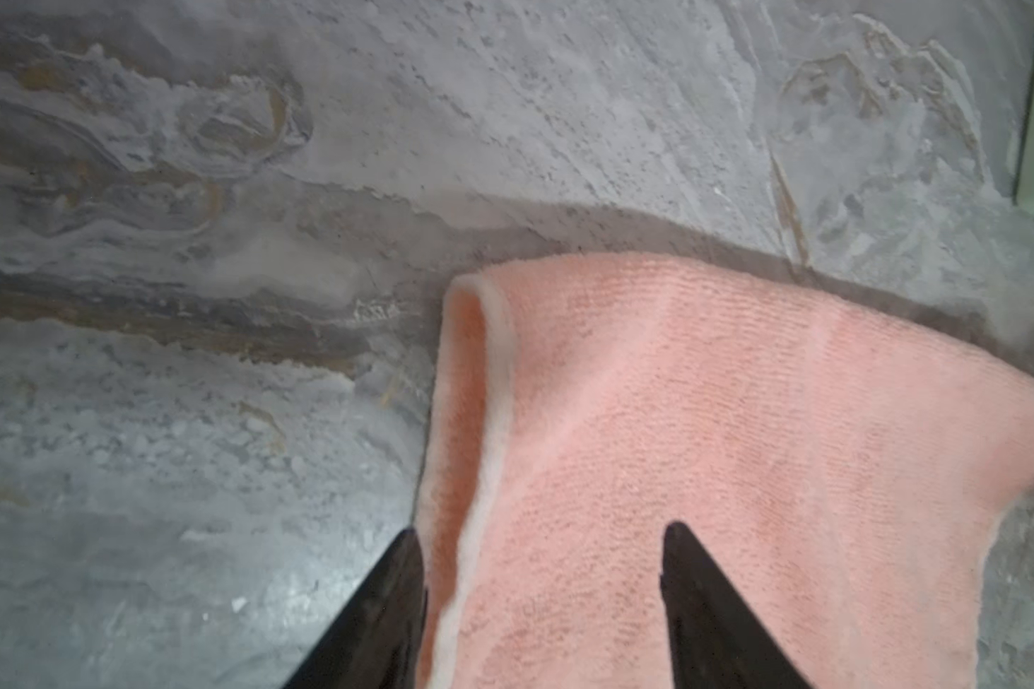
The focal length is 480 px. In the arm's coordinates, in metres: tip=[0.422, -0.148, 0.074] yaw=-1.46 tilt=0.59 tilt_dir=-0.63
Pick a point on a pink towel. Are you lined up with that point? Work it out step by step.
Pink towel: pixel (651, 390)
Spot straight below the gripper: (473, 467)
Gap right in the picture ≈ 0.064 m
Gap up in the picture ≈ 0.012 m
Picture right, in the arm's axes = (cos(yaw), sin(yaw)) = (cos(-1.46), sin(-1.46)) = (0.111, -0.994)
Picture up, in the arm's axes = (-sin(yaw), cos(yaw)) = (0.994, 0.111)
Move = gap right × picture right + gap up × picture up = 0.064 × (0.111, -0.994) + 0.012 × (0.994, 0.111) = (0.019, -0.062) m
Target = tip + move = (0.422, -0.148) + (0.019, -0.062) = (0.441, -0.210) m
Distance to move = √(0.019² + (-0.062)²) = 0.065 m
Lined up (within 0.02 m)? 0.065 ≥ 0.02, so no
